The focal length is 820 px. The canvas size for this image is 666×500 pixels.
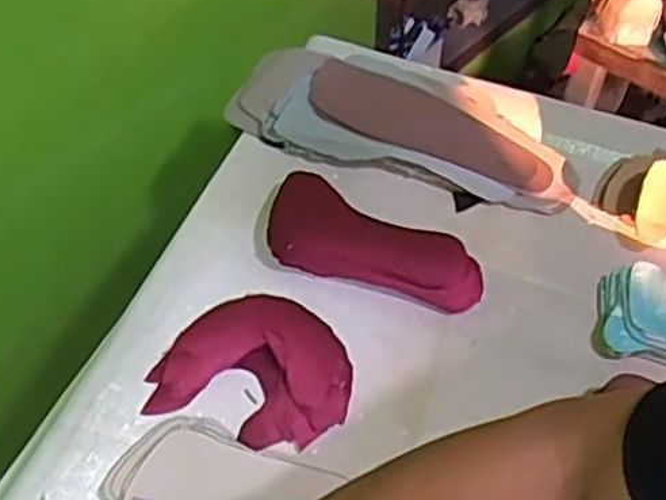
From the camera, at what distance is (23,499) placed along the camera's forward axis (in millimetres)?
621

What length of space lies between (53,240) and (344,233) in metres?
0.560

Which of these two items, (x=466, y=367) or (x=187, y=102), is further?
(x=187, y=102)

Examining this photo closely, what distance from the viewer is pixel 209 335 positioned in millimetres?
690

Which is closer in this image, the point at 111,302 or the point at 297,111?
the point at 297,111

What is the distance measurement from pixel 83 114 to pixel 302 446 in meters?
0.583

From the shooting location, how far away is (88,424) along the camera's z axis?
2.156 feet

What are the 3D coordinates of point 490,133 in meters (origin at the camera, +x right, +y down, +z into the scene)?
(0.163, -0.120, 0.833)

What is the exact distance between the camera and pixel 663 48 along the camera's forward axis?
107.8 cm

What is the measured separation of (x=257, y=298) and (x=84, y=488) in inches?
7.97

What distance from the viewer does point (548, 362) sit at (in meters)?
0.693

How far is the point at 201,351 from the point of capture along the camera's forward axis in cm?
68.3

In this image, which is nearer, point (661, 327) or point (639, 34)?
point (661, 327)

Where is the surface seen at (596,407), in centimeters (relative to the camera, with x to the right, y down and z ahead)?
(12.1, 7.2, 37.0)

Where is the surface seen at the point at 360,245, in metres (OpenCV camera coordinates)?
(0.025, -0.004, 0.722)

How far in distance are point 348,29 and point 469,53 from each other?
0.447 metres

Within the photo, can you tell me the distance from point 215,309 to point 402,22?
0.942 m

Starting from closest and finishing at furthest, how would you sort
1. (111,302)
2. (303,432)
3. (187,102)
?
(303,432), (187,102), (111,302)

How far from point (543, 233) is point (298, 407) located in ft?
0.961

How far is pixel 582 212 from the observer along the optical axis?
78.4cm

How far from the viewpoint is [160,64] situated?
1028 millimetres

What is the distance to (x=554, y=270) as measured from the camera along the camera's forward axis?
750mm

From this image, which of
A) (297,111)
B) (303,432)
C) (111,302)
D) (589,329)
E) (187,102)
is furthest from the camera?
(111,302)
